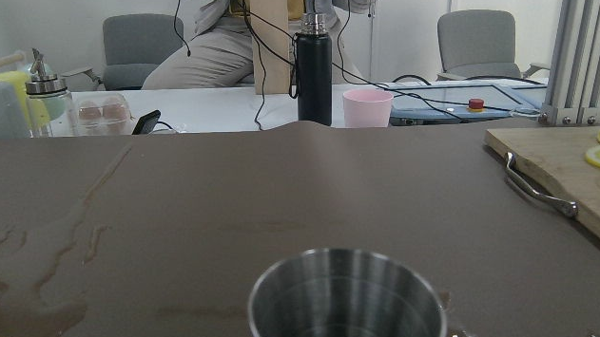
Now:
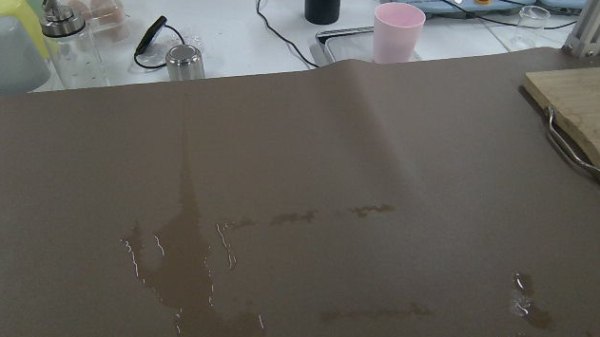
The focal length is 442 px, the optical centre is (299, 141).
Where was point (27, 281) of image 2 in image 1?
out of view
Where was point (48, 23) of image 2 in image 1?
[33, 82]
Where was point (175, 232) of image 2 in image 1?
[48, 231]
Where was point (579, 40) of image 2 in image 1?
[552, 106]
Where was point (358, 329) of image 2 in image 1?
[197, 327]
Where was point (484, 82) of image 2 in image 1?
[444, 140]
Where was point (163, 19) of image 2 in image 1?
[157, 112]
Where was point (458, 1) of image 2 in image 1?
[451, 109]
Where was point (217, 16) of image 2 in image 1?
[216, 122]
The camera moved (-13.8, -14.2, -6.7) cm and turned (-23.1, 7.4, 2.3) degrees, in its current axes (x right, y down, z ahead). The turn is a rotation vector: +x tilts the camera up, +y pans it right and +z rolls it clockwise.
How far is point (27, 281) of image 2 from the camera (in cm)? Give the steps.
Match in image 1: out of view, so can't triangulate
Depth by eye ≈ 36.5 cm
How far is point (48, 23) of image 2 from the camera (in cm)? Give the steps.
Match in image 1: (33, 82)
Lens distortion: small
Corrected for the turn = (33, 82) rotated by (23.1, -7.4, -2.3) degrees = (-111, -124)
Shift in x = -111 - 48 = -159 px
Pixels from centre = -111 - 299 = -410 px
Depth = (focal length × move right - pixels from centre × move ahead) / shift = (442 × (-13.8) - (-410) × (-6.7)) / (-159) = (-6099.6 - 2747) / (-159) = -8846.6 / (-159) = 55.6 cm
